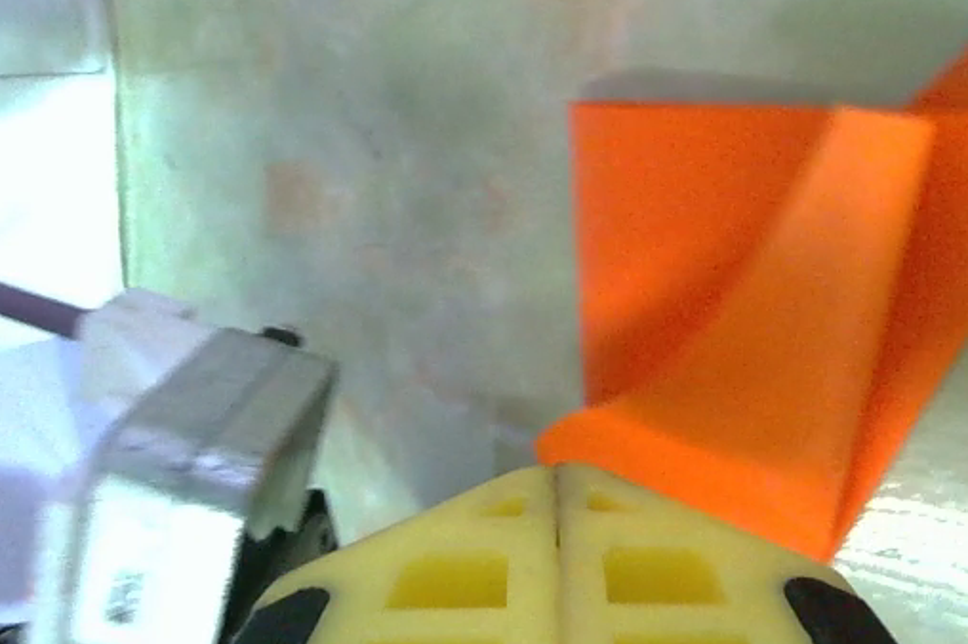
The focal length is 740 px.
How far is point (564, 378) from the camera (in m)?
0.16
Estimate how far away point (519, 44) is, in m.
0.15
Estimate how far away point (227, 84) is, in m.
0.27
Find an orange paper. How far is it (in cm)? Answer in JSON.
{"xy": [793, 269], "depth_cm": 11.1}
